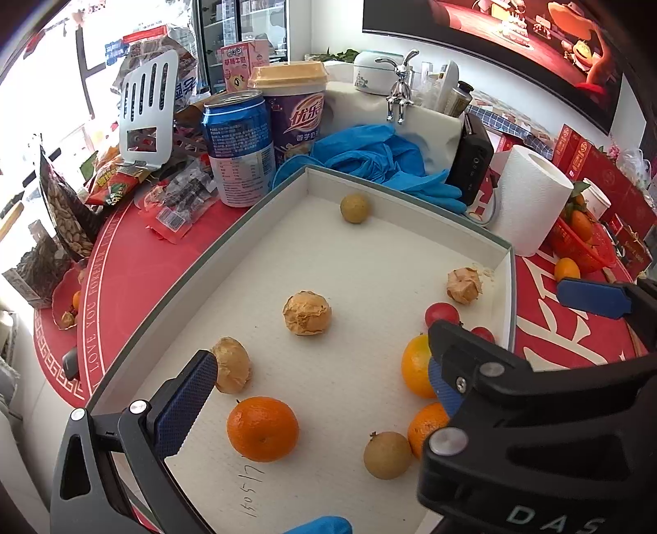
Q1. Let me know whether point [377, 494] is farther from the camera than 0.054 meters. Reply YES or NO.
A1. YES.

